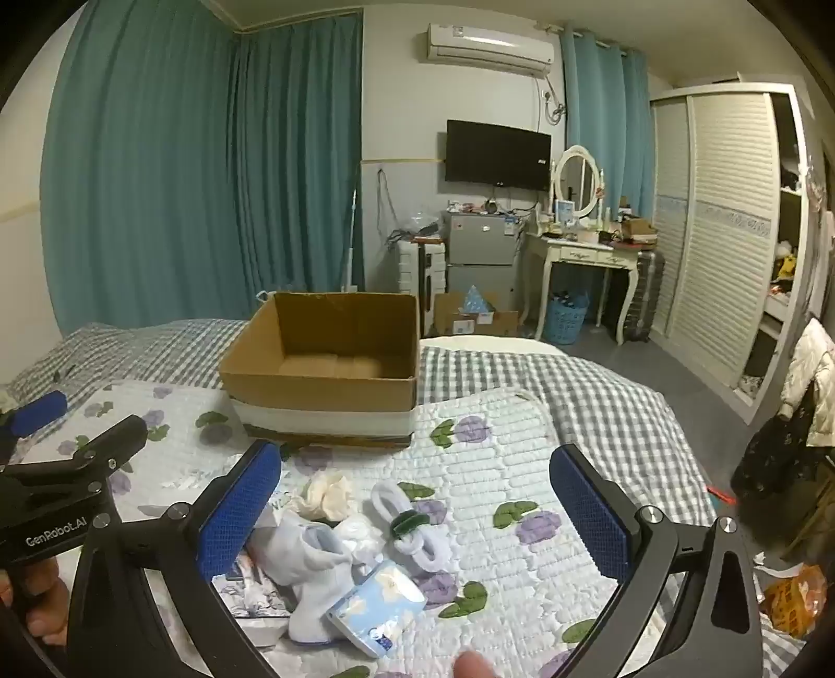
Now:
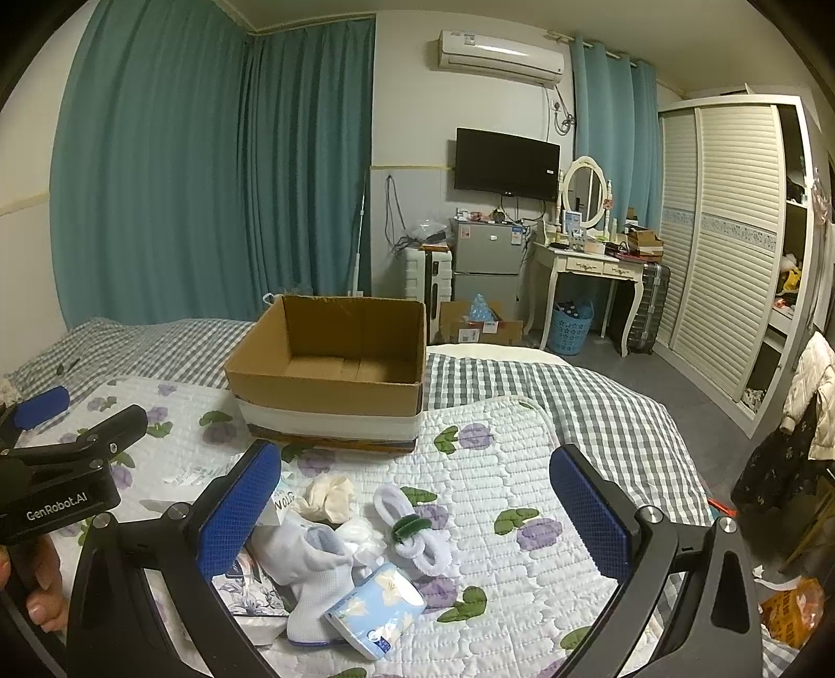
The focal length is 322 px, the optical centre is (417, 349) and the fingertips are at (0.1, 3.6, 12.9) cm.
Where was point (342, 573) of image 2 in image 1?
[341, 572]
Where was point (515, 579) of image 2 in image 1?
[515, 573]
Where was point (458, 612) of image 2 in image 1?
[459, 607]
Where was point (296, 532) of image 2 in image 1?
[295, 532]
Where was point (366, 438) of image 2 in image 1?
[362, 434]
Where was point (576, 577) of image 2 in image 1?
[576, 570]
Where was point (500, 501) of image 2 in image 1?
[498, 495]
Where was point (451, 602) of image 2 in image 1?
[451, 597]
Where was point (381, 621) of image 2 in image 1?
[382, 619]
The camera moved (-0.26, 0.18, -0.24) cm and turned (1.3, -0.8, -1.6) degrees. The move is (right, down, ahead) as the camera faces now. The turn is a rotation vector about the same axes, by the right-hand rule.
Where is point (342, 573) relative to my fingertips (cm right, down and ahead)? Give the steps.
Match in image 1: (341, 572)
Lens distortion: too large to triangulate
Estimated depth ≈ 19.7 cm
Right of the camera ≈ -5.8 cm
Down from the camera ≈ 17.2 cm
Offset = (right, down, depth) - fingertips = (-5.8, 17.2, 19.7) - (0.1, 3.6, 12.9) = (-5.9, 13.6, 6.8) cm
Would closing now pinch that exact spot? no
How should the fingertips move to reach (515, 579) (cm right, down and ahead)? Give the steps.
Match in image 1: (515, 573)
Lens distortion: too large to triangulate
Estimated depth ≈ 22.1 cm
Right of the camera ≈ 8.6 cm
Down from the camera ≈ 20.4 cm
Offset = (right, down, depth) - fingertips = (8.6, 20.4, 22.1) - (0.1, 3.6, 12.9) = (8.5, 16.8, 9.2) cm
Would closing now pinch that exact spot? no
